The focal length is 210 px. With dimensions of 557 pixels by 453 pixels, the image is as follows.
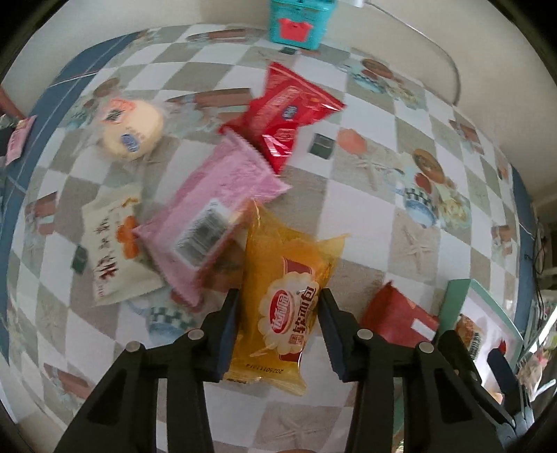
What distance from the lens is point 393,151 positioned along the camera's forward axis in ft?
0.60

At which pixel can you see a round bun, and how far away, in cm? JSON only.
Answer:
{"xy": [132, 129], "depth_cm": 11.9}

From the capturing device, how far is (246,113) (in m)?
0.13

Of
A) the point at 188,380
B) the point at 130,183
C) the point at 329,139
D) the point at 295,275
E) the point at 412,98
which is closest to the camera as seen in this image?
the point at 188,380

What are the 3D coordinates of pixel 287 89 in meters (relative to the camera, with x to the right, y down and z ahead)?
(0.007, -0.109, 0.128)

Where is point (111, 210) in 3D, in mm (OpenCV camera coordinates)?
(-128, -22, 127)

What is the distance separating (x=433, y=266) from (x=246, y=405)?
0.673 ft

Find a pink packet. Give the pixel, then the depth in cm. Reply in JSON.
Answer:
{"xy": [216, 216], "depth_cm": 11.7}

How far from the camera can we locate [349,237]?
0.16 meters

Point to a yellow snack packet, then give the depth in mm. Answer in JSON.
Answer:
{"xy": [289, 279], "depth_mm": 98}

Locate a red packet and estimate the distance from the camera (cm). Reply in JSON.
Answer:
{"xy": [285, 111], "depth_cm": 12.6}

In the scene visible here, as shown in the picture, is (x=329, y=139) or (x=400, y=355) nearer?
(x=400, y=355)

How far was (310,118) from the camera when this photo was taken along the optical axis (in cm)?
13.2

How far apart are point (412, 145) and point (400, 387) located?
0.25 meters

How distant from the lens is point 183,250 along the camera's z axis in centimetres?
11.2

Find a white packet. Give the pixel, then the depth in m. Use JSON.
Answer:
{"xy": [111, 244], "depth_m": 0.120}

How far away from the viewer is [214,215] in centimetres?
11.7

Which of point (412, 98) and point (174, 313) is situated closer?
point (174, 313)

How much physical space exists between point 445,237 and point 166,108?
31.6cm

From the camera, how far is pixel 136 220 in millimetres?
131

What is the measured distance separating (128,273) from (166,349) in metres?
0.08

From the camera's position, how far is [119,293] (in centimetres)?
11.6
